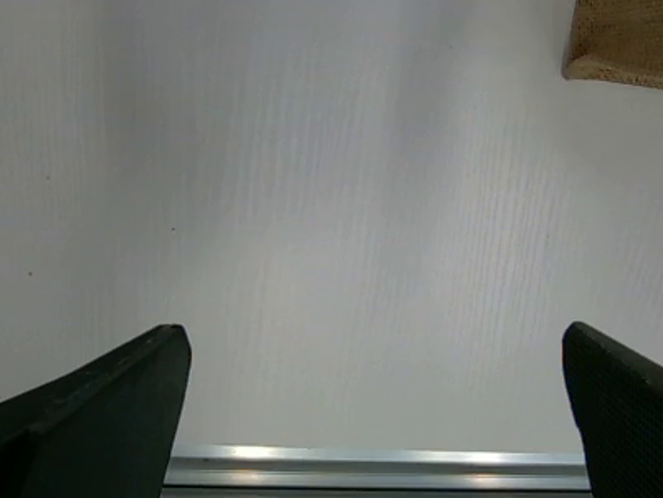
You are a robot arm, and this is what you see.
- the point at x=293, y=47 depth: 0.29 metres
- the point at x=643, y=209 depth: 0.33 metres
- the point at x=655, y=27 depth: 0.24 metres
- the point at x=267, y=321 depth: 0.33 metres
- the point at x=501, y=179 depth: 0.32 metres
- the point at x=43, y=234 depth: 0.31 metres
